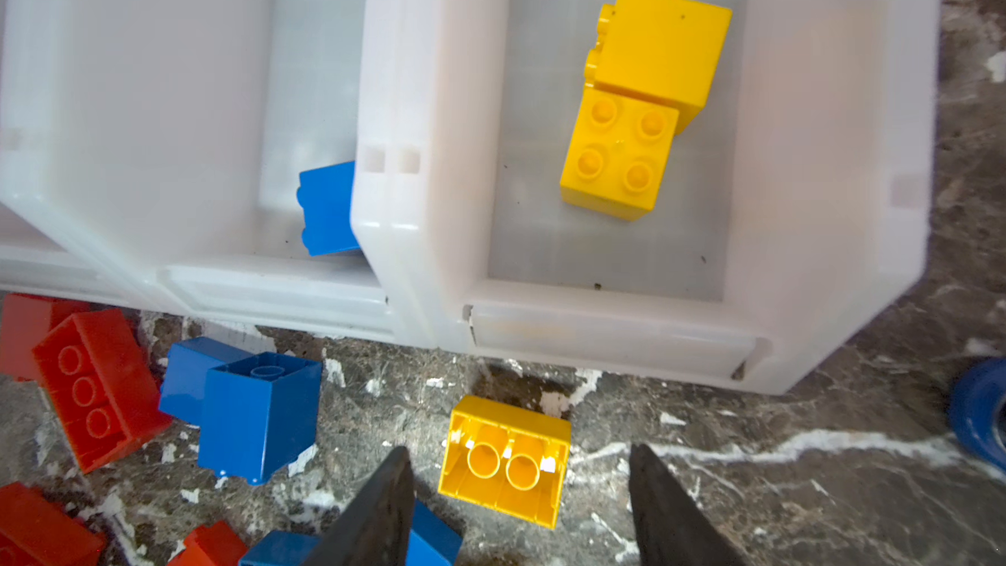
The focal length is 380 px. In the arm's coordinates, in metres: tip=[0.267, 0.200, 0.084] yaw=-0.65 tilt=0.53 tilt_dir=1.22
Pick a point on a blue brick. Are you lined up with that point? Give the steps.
Blue brick: pixel (259, 422)
Spot straight below the gripper: (544, 377)
Gap right in the image ≈ -0.114 m
Gap up in the image ≈ -0.014 m
Image right, in the arm's axes = (cos(yaw), sin(yaw)) = (cos(-0.65), sin(-0.65)) = (0.796, -0.605)
Image up, in the arm's axes = (-sin(yaw), cos(yaw)) = (0.605, 0.796)
Move = gap right * image right + gap up * image up = -0.114 * (0.796, -0.605) + (-0.014) * (0.605, 0.796) = (-0.099, 0.058) m
Target = tip + move = (0.267, 0.200) + (-0.099, 0.058) = (0.168, 0.258) m
Distance to move = sqrt((-0.099)^2 + 0.058^2) = 0.115 m
Lined up (within 0.02 m)? 0.115 >= 0.02, so no
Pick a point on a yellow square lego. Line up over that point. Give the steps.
Yellow square lego: pixel (621, 142)
Spot straight below the gripper: (544, 377)
Gap right in the image ≈ 0.030 m
Gap up in the image ≈ 0.084 m
Image right, in the arm's axes = (cos(yaw), sin(yaw)) = (cos(-0.65), sin(-0.65)) = (0.796, -0.605)
Image up, in the arm's axes = (-sin(yaw), cos(yaw)) = (0.605, 0.796)
Move = gap right * image right + gap up * image up = 0.030 * (0.796, -0.605) + 0.084 * (0.605, 0.796) = (0.075, 0.049) m
Target = tip + move = (0.267, 0.200) + (0.075, 0.049) = (0.342, 0.249) m
Distance to move = sqrt(0.075^2 + 0.049^2) = 0.090 m
Lined up before moving (within 0.02 m)? 0.090 >= 0.02, so no
